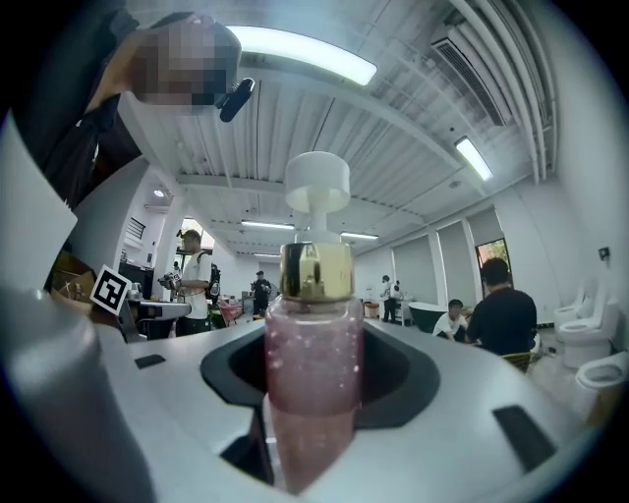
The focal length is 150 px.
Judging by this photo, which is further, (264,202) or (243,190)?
(264,202)

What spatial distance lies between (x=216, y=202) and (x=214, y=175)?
3.001 ft

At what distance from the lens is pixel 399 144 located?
1.56 meters

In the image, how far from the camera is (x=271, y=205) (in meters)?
3.05

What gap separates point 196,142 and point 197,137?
11.2 centimetres

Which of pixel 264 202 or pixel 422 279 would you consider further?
pixel 422 279

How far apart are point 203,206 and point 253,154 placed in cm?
204.4

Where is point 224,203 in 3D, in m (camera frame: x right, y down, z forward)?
(-2.003, -0.976, 2.823)

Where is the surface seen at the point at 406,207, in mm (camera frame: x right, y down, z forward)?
(2058, -959, 3077)

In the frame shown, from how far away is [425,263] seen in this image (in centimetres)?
368.2

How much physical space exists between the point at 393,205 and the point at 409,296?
277.1cm

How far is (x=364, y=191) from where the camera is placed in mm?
2585

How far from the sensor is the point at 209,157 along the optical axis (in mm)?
1663

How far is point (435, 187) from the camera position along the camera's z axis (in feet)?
6.61

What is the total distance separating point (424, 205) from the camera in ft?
9.64

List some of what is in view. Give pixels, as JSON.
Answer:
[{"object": "pink pump bottle", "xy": [312, 363]}]

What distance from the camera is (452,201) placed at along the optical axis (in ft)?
8.58

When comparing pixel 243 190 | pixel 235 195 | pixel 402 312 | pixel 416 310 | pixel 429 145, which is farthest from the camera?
pixel 402 312
